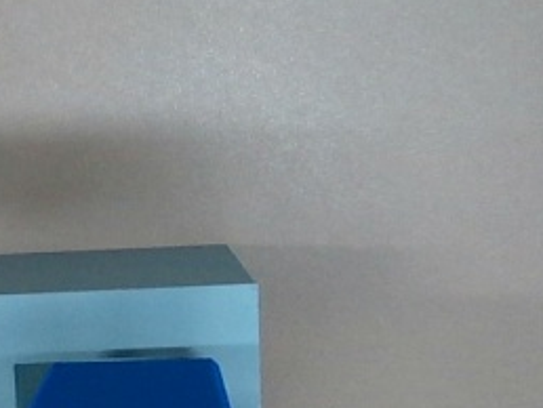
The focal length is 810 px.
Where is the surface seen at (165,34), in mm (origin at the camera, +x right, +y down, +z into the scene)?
(-39, -62, 296)

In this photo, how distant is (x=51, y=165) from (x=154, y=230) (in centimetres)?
4.5

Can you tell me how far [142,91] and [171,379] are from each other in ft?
0.433

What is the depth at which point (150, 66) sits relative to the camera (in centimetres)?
29.7

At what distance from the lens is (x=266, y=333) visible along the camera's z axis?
0.312 metres

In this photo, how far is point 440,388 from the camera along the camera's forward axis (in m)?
0.326

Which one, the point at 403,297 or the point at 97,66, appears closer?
the point at 97,66

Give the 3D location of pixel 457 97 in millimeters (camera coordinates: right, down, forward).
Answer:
(69, -40, 316)

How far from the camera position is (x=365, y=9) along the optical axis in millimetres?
308

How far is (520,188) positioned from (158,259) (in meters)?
0.144

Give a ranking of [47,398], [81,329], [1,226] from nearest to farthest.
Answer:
[47,398] < [81,329] < [1,226]

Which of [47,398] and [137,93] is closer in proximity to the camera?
[47,398]

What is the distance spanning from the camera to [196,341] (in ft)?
0.754

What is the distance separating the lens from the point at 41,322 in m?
0.222

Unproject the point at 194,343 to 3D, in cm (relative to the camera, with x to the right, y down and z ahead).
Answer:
(-2.2, 4.0, 23.0)

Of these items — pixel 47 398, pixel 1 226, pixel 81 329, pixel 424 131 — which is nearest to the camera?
pixel 47 398

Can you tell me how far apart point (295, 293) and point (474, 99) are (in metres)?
0.099

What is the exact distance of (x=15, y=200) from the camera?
293mm

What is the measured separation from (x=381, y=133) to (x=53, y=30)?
0.127 meters

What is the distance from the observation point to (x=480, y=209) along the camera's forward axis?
322 mm

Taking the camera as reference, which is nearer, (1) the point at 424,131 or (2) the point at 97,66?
(2) the point at 97,66

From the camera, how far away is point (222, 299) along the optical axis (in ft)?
0.753
